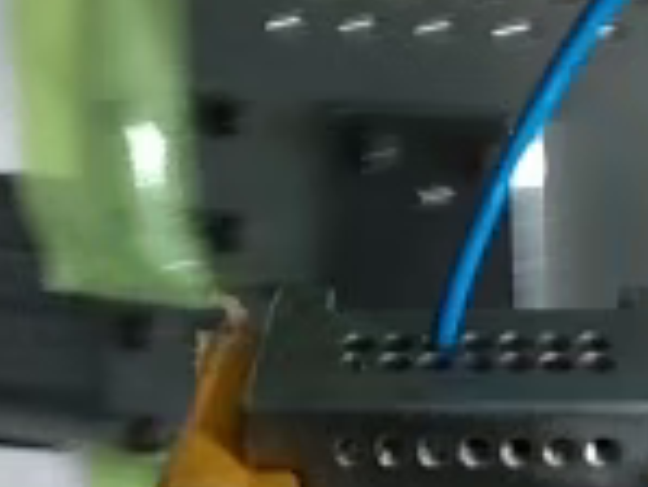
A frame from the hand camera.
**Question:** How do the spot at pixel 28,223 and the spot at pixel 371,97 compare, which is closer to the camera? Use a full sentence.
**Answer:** Comparing the spot at pixel 28,223 and the spot at pixel 371,97, the smaller distance from the camera belongs to the spot at pixel 371,97.

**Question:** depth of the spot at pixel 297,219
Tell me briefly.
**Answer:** The spot at pixel 297,219 sits 0.334 m from the camera.

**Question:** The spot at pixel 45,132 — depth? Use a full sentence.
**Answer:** Measured from the camera, the spot at pixel 45,132 is 0.358 m away.

